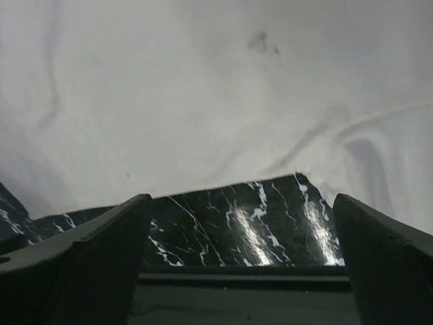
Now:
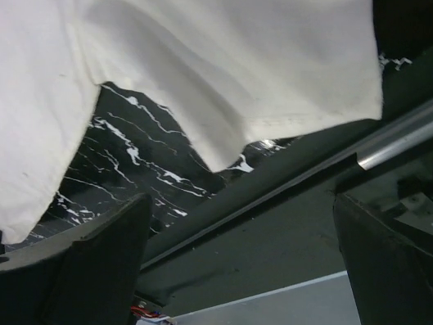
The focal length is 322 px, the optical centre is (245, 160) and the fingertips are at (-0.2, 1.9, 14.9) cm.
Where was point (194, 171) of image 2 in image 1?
[296, 245]
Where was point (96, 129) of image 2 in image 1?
[247, 186]
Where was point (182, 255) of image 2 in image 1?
[207, 287]
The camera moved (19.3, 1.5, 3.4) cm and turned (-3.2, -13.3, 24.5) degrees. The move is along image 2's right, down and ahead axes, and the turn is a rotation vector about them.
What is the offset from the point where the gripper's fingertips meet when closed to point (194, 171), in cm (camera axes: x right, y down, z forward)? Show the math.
Match in image 1: (296, 245)
Lens distortion: small
Corrected for the turn = (296, 245) rotated by (3.2, 13.3, -24.5) degrees = (404, 185)
Disparity in x = 404 − 194 = 210 px
Pixels from centre = 404 − 245 = 159 px
Depth = (focal length × move right − pixels from centre × move ahead) ÷ disparity = (322 × 19.3 − 159 × 3.4) ÷ 210 = (6214.6 − 540.6) ÷ 210 = 5674 ÷ 210 = 27.0 cm
Right of the camera = (x − centre x) × depth ÷ focal length = (194 − 245) × 27.0 ÷ 322 = -4.3 cm
Down from the camera = (y − centre y) × depth ÷ focal length = (171 − 160) × 27.0 ÷ 322 = 0.9 cm
From the fingertips = (right, down, depth) − fingertips = (-4.3, 0.9, 27.0) − (-0.2, 1.9, 14.9) = (-4.1, -1.0, 12.1) cm
Would closing now pinch that exact spot? no
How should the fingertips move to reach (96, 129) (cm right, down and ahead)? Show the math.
Match in image 1: (247, 186)
Lens distortion: small
Corrected for the turn = (247, 186) rotated by (3.2, 13.3, -24.5) degrees = (328, 150)
Disparity in x = 328 − 96 = 232 px
Pixels from centre = 328 − 245 = 83 px
Depth = (focal length × move right − pixels from centre × move ahead) ÷ disparity = (322 × 19.3 − 83 × 3.4) ÷ 232 = (6214.6 − 282.2) ÷ 232 = 5932.4 ÷ 232 = 25.6 cm
Right of the camera = (x − centre x) × depth ÷ focal length = (96 − 245) × 25.6 ÷ 322 = -11.8 cm
Down from the camera = (y − centre y) × depth ÷ focal length = (129 − 160) × 25.6 ÷ 322 = -2.5 cm
From the fingertips = (right, down, depth) − fingertips = (-11.8, -2.5, 25.6) − (-0.2, 1.9, 14.9) = (-11.6, -4.4, 10.7) cm
Would closing now pinch that exact spot? no
